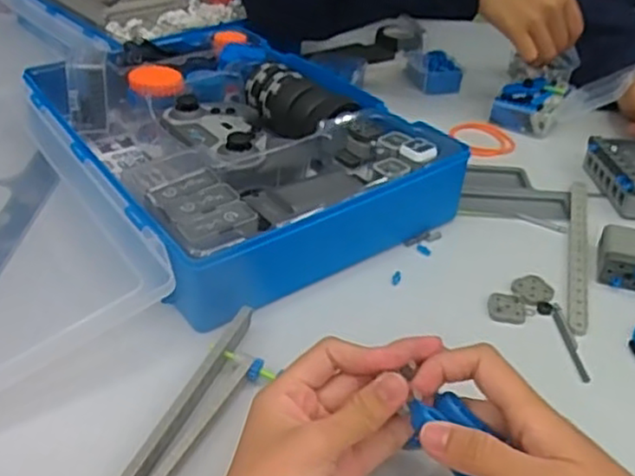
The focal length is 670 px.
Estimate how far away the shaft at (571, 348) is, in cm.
45.7
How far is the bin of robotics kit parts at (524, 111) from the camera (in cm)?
71.6
